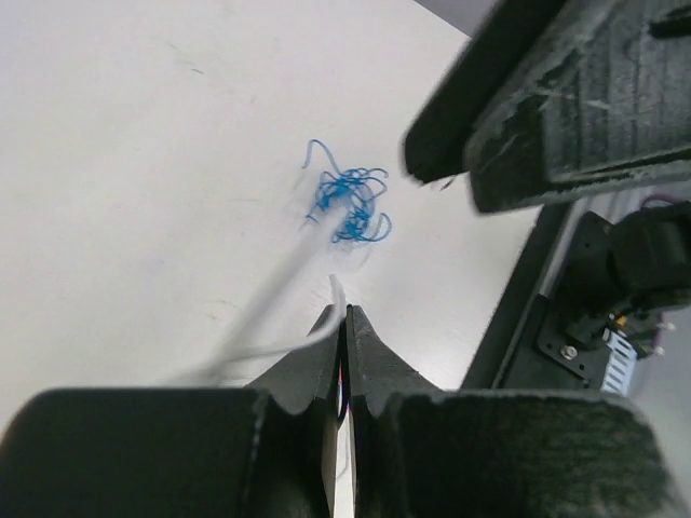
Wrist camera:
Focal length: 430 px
1. What is the distance between the camera and the point at (99, 356)?
[A] 65.4 cm [B] 35.1 cm
[B]
2. Tell me the distance from the viewpoint to the point at (314, 84).
[A] 22.5 cm [B] 10.3 cm [C] 107.2 cm [D] 49.1 cm
[D]
3. how far away is the point at (434, 425) from the point at (314, 84)
[A] 160.5 cm [B] 29.0 cm [C] 90.7 cm [D] 51.3 cm
[D]
